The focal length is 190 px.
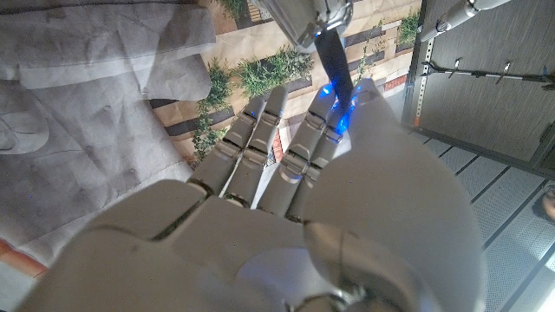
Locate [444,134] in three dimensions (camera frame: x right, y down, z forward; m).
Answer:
(1.510, -0.239, 1.792)

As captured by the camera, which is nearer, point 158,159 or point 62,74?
point 62,74

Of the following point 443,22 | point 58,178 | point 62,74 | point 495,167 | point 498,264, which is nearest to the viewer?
point 443,22

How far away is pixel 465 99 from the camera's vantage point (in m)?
1.526

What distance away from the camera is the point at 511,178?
138.6cm

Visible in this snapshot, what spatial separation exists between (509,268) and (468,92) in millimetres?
1132

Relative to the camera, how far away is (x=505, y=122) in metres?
1.404

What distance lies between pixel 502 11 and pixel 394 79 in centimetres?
105.1

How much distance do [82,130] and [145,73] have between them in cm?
17.8

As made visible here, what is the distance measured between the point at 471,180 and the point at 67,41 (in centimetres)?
217.5

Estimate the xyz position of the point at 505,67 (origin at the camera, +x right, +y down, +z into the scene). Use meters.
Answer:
(1.465, -0.578, 1.270)

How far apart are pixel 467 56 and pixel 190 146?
1925mm

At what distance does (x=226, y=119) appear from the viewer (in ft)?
1.799

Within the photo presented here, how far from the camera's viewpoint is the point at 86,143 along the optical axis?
444mm

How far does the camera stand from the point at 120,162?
0.497 metres

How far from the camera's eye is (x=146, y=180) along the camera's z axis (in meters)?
0.545

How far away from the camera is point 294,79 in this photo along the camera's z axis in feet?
1.979

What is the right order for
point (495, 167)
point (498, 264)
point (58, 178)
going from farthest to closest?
point (495, 167) > point (498, 264) > point (58, 178)

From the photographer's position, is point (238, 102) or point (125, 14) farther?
point (238, 102)

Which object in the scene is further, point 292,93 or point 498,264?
point 498,264

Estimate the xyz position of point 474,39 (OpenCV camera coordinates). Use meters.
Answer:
(1.319, -0.776, 1.321)

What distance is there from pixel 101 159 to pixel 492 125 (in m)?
2.283

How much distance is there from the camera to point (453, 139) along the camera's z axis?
5.724 ft
